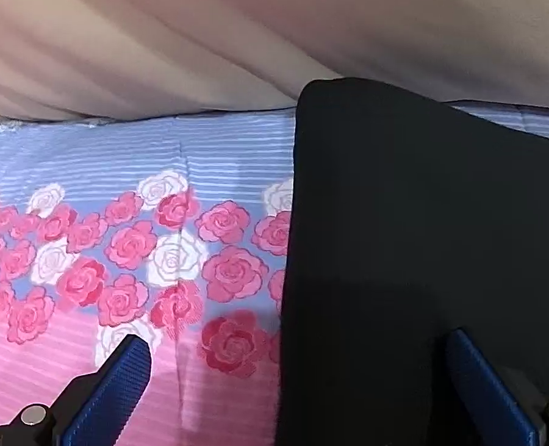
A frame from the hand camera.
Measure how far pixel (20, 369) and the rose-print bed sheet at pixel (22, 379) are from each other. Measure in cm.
0.7 centimetres
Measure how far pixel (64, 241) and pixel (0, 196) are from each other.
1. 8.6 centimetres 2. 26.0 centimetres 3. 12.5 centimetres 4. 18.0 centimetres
3.
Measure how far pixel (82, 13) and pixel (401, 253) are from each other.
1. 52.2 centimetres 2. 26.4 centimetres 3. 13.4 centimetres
2.
